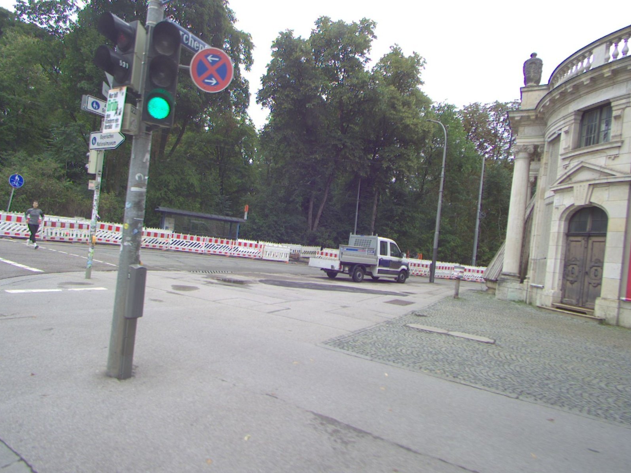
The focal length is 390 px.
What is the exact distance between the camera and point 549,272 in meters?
13.3

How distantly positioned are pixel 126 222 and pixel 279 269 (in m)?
14.2

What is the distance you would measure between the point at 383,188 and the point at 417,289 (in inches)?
948

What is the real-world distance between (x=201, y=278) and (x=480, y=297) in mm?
10895

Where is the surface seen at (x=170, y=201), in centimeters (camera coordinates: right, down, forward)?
(-1164, -268, 3087)

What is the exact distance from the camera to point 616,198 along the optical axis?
37.5 ft

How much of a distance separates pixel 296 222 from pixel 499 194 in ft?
74.5

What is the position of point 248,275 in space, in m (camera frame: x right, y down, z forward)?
(-2.80, 1.56, 15.98)

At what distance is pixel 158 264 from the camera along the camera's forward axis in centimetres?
1579

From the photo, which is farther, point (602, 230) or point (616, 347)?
point (602, 230)

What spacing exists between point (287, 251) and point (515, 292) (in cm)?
1554

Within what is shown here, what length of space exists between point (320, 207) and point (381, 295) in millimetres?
25688

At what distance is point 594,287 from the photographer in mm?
12008

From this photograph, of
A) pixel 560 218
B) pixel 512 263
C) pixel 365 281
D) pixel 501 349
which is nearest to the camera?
pixel 501 349

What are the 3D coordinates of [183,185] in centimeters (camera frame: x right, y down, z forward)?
(-1052, -391, 3065)

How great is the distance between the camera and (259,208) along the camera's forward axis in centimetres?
3524

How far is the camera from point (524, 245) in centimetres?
1735

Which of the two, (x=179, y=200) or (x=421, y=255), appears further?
(x=421, y=255)

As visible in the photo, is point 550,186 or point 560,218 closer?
point 560,218

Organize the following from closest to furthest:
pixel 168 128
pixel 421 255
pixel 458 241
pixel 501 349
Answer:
pixel 168 128 < pixel 501 349 < pixel 421 255 < pixel 458 241

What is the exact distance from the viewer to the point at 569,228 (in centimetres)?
1307

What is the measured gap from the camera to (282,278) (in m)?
16.2

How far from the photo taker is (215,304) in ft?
26.5
